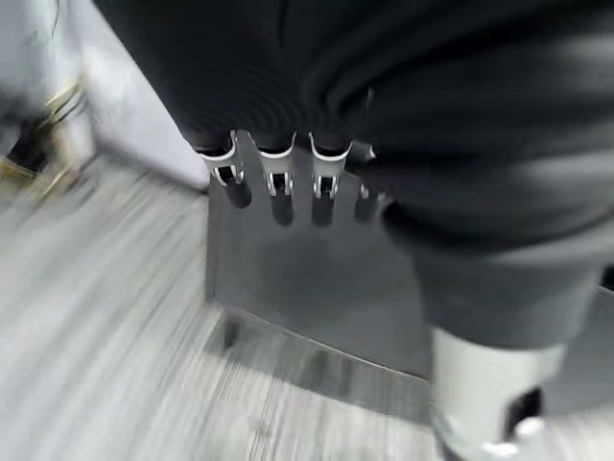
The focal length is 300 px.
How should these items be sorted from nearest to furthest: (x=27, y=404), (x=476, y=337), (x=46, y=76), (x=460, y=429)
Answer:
1. (x=476, y=337)
2. (x=460, y=429)
3. (x=27, y=404)
4. (x=46, y=76)

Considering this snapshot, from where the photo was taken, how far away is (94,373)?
0.62 metres

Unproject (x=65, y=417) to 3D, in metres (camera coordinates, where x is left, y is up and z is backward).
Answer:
(0.467, -0.318, -0.564)

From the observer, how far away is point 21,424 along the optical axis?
0.54 m

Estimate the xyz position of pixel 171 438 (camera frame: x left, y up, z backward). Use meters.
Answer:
(0.278, -0.371, -0.589)

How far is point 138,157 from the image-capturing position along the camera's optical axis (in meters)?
0.97

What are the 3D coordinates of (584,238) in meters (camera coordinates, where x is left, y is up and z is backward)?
(-0.062, 0.002, -0.069)

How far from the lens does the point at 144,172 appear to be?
38.08 inches

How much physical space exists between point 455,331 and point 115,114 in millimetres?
1100

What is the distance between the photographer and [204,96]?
77 mm

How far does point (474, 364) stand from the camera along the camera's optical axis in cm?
10.8

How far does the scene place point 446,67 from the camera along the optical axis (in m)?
0.05

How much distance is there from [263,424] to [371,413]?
26.0 centimetres

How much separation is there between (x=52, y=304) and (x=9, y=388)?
175mm

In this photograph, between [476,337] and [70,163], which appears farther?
[70,163]

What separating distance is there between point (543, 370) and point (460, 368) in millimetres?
27

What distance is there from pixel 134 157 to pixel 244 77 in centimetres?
110.0

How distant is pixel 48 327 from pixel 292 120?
812 mm

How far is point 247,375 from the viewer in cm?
69.5

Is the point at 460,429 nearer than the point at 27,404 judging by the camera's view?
Yes

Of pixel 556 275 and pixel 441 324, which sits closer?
pixel 556 275

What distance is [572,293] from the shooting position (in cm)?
8.0

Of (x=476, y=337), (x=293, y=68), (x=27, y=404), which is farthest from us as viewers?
(x=27, y=404)
